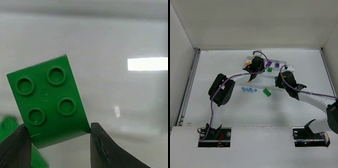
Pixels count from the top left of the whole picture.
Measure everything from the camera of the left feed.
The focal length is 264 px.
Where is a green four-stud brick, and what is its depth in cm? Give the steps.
Pixel: (48, 100)
Endpoints: (36, 64), (62, 141)
Size in the image = √((62 - 36)² + (141 - 64)²) = 81 px
Actual size ≈ 4.3 cm
Depth = focal length × actual size / size in the image = 264 × 4.3 / 81 = 14.0 cm
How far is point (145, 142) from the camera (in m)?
0.22
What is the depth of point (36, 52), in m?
0.25
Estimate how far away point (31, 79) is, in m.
0.13
